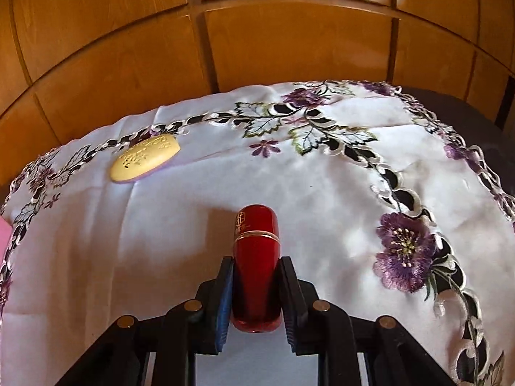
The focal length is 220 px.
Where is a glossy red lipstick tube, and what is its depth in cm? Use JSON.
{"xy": [257, 263], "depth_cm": 10.8}
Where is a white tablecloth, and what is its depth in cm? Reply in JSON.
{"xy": [173, 241], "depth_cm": 14.7}
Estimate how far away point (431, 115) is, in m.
0.243
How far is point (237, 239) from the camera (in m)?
0.121
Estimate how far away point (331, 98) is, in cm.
27.3
